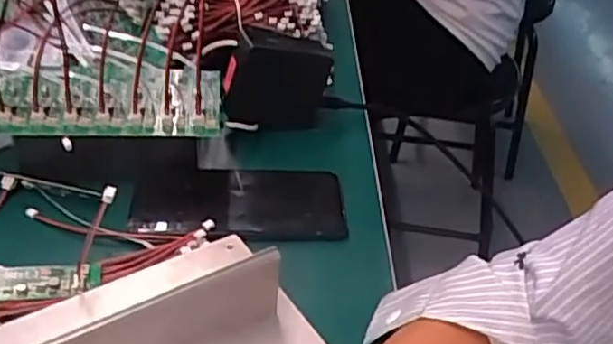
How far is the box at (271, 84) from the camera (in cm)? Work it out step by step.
Edges: (226, 70), (323, 92)
True span across the view: about 8.5 cm
Span in pixels = sqrt((323 - 226)^2 + (92 - 70)^2) = 99 px
Focal length: about 650 px
Depth = focal length * true span / span in pixels = 650 * 8.5 / 99 = 55.8 cm
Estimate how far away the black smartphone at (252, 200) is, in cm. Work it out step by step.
Edges: (130, 204), (343, 204)
True span across the view: about 16.0 cm
Span in pixels = 343 - 130 = 213 px
Depth = focal length * true span / span in pixels = 650 * 16.0 / 213 = 48.8 cm
